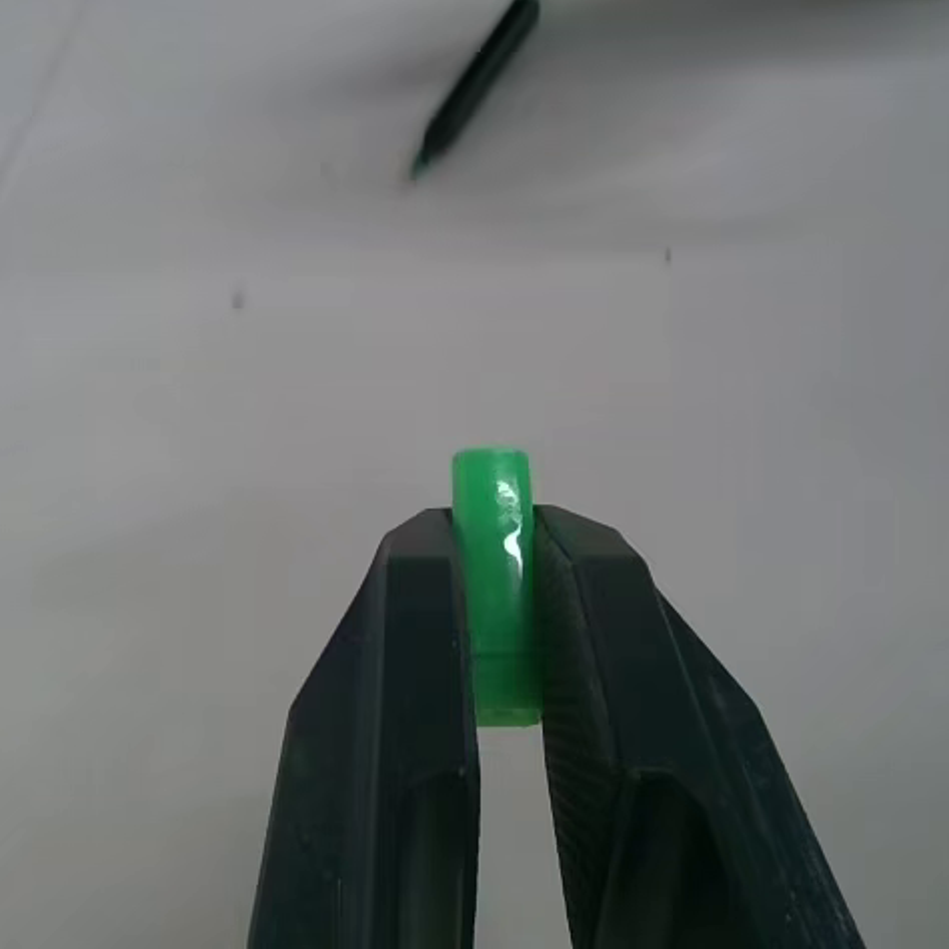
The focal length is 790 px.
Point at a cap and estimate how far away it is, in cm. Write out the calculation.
Pixel: (493, 561)
Endpoints: (488, 447), (510, 726)
Apparent span = √((510 - 488)² + (726 - 447)²) = 280 px
Real span ≈ 3.2 cm
Distance from the camera = focal length × real span / apparent span = 790 × 3.2 / 280 = 9.0 cm
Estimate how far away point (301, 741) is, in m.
0.065
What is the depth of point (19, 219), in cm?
28.6
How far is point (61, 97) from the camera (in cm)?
33.4
